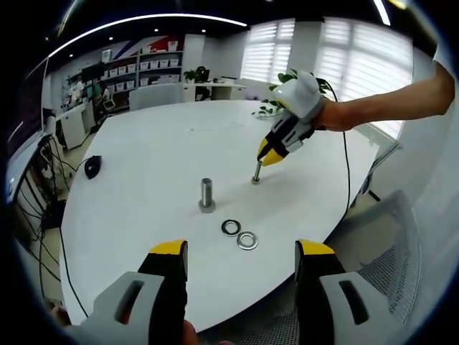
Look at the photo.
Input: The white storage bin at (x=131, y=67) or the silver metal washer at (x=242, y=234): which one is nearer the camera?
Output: The silver metal washer
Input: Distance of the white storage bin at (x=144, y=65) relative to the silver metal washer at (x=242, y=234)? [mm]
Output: 4590 millimeters
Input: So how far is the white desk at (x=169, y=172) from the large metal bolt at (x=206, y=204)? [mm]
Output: 154 millimeters
